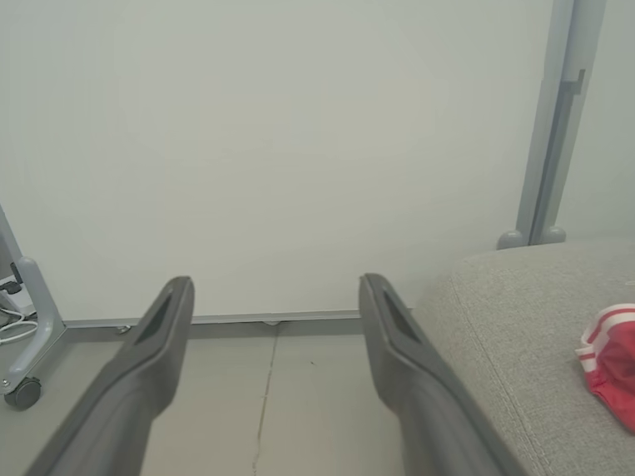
The camera sees the surface at column 90, row 98 at a depth of 24.7 in.
Relative to the surface at column 137, row 417, the surface at column 226, row 147 is further back by 24.0 in.
The straight-line distance between the surface at column 151, row 217 and the surface at column 90, row 98 is 9.1 in.
Of the surface at column 100, row 33 and the surface at column 453, row 327, the camera is closer to the surface at column 453, row 327.
